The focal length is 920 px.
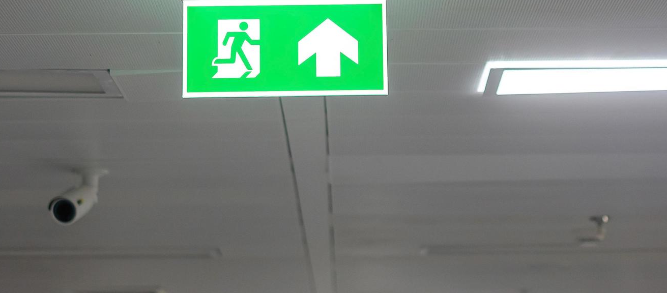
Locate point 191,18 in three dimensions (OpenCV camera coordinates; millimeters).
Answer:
(-413, -372, 2684)

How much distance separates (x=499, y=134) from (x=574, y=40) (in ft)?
3.62

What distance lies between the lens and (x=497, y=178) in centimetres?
510

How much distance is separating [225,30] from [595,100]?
1973 millimetres

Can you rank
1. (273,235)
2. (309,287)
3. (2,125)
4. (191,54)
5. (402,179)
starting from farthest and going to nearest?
(309,287)
(273,235)
(402,179)
(2,125)
(191,54)

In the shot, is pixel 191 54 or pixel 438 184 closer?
pixel 191 54

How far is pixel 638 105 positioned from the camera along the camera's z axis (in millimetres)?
4018

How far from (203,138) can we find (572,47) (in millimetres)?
1897

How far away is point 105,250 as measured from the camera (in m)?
6.78

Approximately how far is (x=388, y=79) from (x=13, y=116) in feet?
5.63

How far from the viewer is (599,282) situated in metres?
7.85

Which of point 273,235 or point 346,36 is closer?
point 346,36

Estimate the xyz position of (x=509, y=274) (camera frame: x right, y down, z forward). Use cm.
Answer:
(145, 105, 761)

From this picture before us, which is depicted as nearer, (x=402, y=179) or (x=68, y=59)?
(x=68, y=59)

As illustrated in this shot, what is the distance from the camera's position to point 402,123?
14.1ft

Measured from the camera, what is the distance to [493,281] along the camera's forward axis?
7882 millimetres

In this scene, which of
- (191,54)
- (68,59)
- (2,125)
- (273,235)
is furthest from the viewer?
(273,235)

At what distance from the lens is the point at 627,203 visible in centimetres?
556

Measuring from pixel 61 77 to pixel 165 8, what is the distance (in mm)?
879

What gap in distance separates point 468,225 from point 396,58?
2747 mm

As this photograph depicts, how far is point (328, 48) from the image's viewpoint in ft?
8.33

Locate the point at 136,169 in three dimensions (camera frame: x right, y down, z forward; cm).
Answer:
(-105, 12, 499)

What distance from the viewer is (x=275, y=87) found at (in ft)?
8.27
